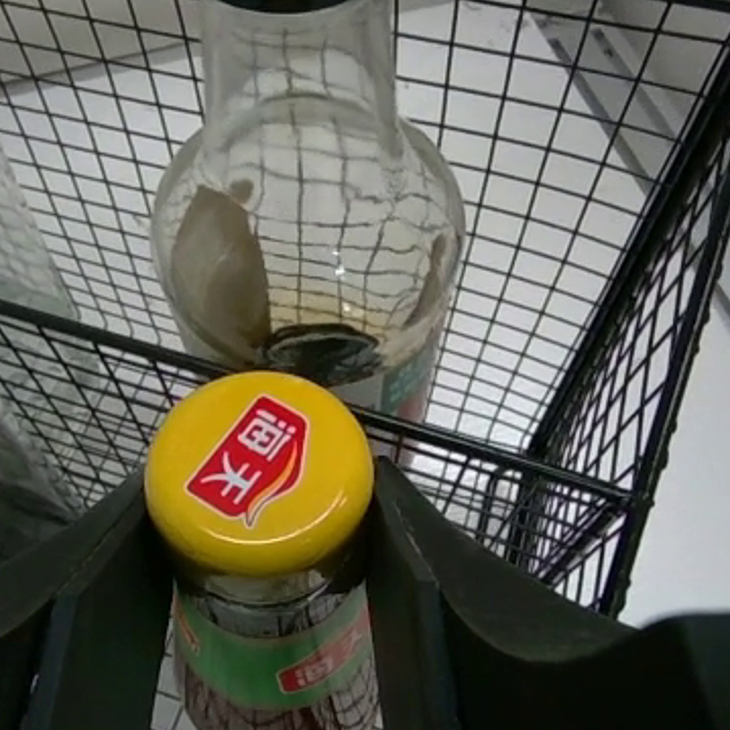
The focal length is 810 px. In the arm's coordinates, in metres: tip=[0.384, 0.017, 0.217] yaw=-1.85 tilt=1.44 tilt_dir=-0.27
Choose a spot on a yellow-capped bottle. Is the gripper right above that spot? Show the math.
Yellow-capped bottle: at (261, 458)
Where the gripper would land: (270, 475)
Gap right in the picture ≈ 0.002 m
Gap up in the picture ≈ -0.011 m, ignoring height (the point only appears above the landing spot because of the viewpoint)
Picture right, in the arm's axes = (cos(yaw), sin(yaw)) = (cos(-1.85), sin(-1.85)) = (-0.276, -0.961)
Picture up, in the arm's axes = (-sin(yaw), cos(yaw)) = (0.961, -0.276)
Move = gap right × picture right + gap up × picture up = 0.002 × (-0.276, -0.961) + (-0.011) × (0.961, -0.276) = (-0.011, 0.001) m
Target = tip + move = (0.384, 0.017) + (-0.011, 0.001) = (0.373, 0.018) m
Distance to move = √((-0.011)² + 0.001²) = 0.011 m
Lined up (within 0.02 m)? 0.011 < 0.02, so yes
